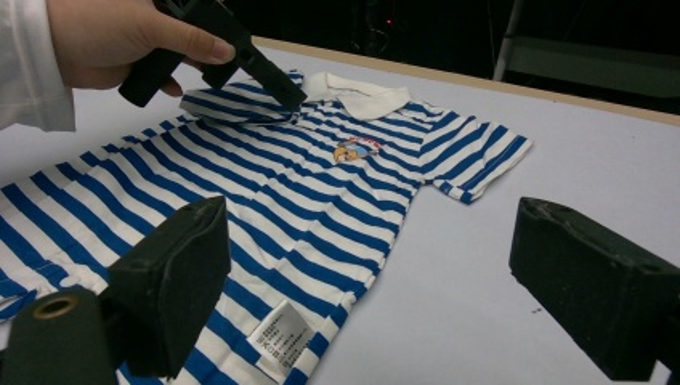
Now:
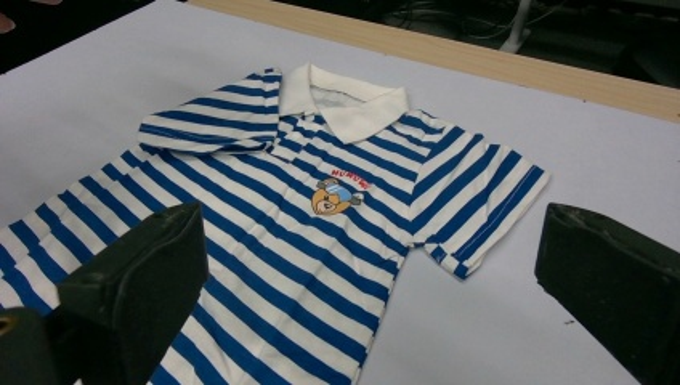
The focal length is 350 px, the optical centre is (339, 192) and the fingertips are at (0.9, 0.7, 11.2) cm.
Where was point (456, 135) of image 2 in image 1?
[453, 117]
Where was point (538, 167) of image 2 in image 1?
[522, 136]
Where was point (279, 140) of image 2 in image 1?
[302, 117]
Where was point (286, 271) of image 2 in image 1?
[313, 196]
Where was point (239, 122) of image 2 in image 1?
[267, 104]
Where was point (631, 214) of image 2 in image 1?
[601, 167]
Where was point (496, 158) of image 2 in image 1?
[487, 130]
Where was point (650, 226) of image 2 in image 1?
[617, 174]
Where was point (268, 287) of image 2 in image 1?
[298, 207]
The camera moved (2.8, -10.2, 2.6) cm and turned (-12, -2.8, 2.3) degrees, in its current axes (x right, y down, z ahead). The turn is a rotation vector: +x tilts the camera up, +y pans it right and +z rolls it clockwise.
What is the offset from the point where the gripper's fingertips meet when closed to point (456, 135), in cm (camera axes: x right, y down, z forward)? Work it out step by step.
Match in image 1: (453, 117)
Lens distortion: small
Corrected for the turn = (453, 117) rotated by (12, 2.8, -2.3) degrees = (477, 28)
Parallax in y = 28 - 135 = -107 px
Pixels from centre = 28 - 192 = -164 px
Depth = (focal length * move down - pixels from centre * move ahead) / parallax = (350 * (-10.2) - (-164) * 2.6) / (-107) = (-3570 - (-426.4)) / (-107) = -3143.6 / (-107) = 29.4 cm
Right of the camera = (x - centre x) * depth / focal length = (456 - 339) * 29.4 / 350 = 9.8 cm
Down from the camera = (y - centre y) * depth / focal length = (135 - 192) * 29.4 / 350 = -4.8 cm
Offset = (right, down, depth) - fingertips = (9.8, -4.8, 29.4) - (0.9, 0.7, 11.2) = (8.9, -5.5, 18.2) cm
Would the fingertips close on that exact spot? no
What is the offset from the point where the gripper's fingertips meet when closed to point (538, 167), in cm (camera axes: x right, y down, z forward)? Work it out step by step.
Match in image 1: (522, 136)
Lens distortion: small
Corrected for the turn = (522, 136) rotated by (12, 2.8, -2.3) degrees = (552, 46)
Parallax in y = 46 - 167 = -121 px
Pixels from centre = 46 - 192 = -146 px
Depth = (focal length * move down - pixels from centre * move ahead) / parallax = (350 * (-10.2) - (-146) * 2.6) / (-121) = (-3570 - (-379.6)) / (-121) = -3190.4 / (-121) = 26.4 cm
Right of the camera = (x - centre x) * depth / focal length = (538 - 339) * 26.4 / 350 = 15.0 cm
Down from the camera = (y - centre y) * depth / focal length = (167 - 192) * 26.4 / 350 = -1.9 cm
Offset = (right, down, depth) - fingertips = (15.0, -1.9, 26.4) - (0.9, 0.7, 11.2) = (14.1, -2.6, 15.2) cm
Would the fingertips close on that exact spot? no
